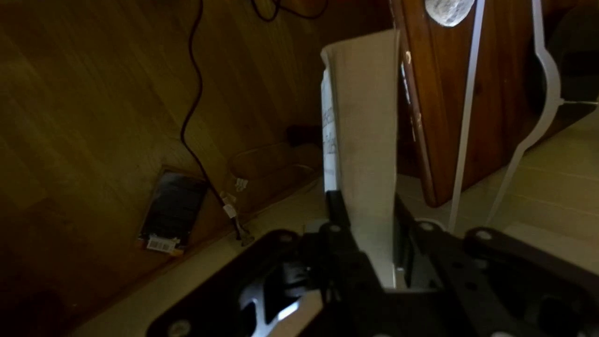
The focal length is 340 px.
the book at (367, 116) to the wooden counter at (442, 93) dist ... 31.8 cm
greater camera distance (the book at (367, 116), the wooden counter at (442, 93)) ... the wooden counter
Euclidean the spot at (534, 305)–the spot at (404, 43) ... 32.9 cm
